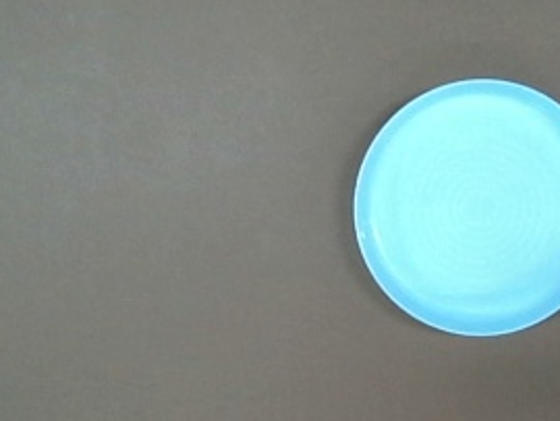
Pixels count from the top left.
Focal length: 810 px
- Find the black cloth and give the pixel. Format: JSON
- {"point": null}
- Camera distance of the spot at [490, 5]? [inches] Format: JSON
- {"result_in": 22.9}
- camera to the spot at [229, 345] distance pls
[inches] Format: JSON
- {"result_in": 24.3}
